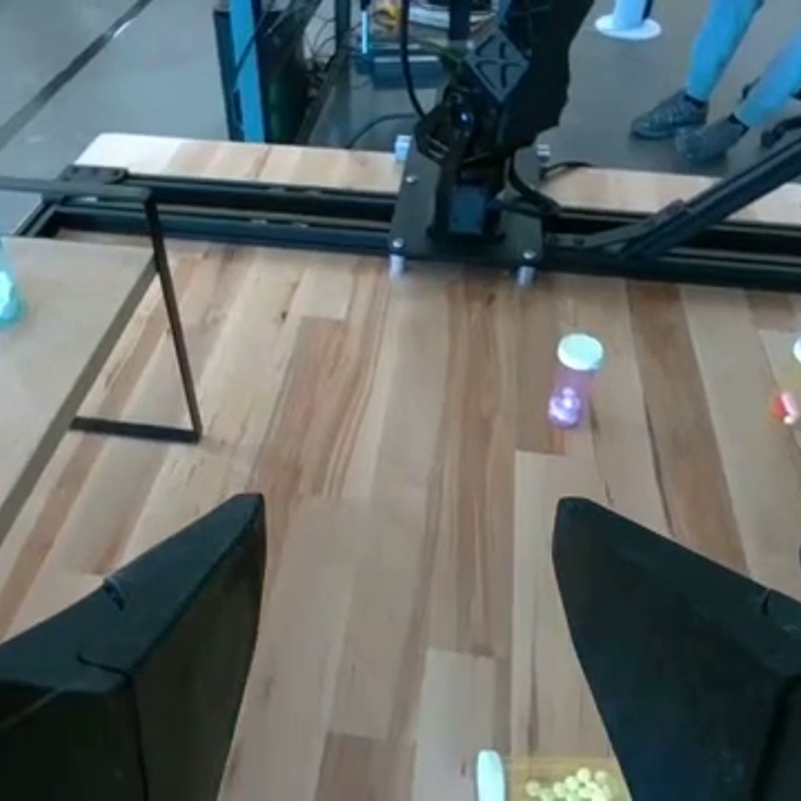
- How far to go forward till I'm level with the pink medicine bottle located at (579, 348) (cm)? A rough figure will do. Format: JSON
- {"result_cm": 34}
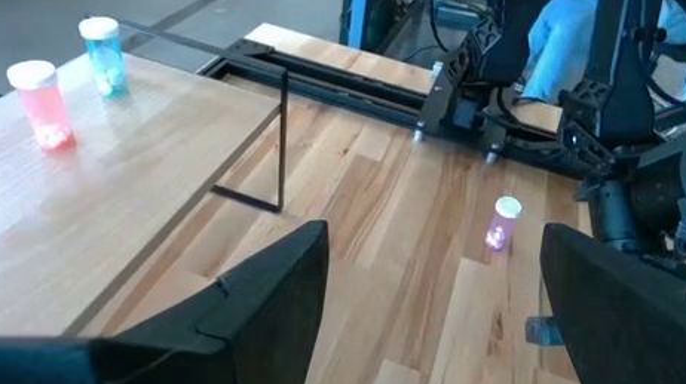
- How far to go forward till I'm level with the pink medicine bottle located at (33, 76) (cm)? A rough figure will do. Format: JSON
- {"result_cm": 22}
